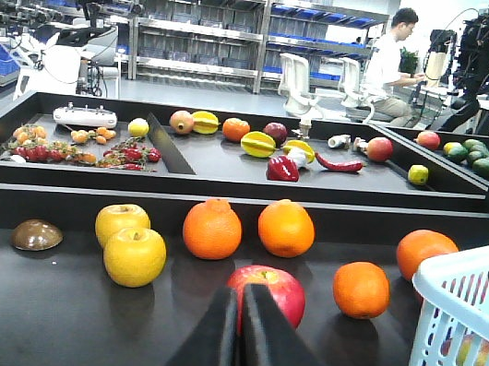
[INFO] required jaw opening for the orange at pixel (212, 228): 91 mm.
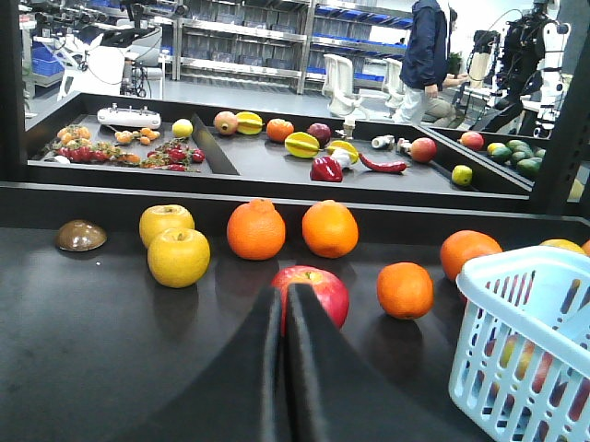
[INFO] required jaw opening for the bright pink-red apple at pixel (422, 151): 77 mm.
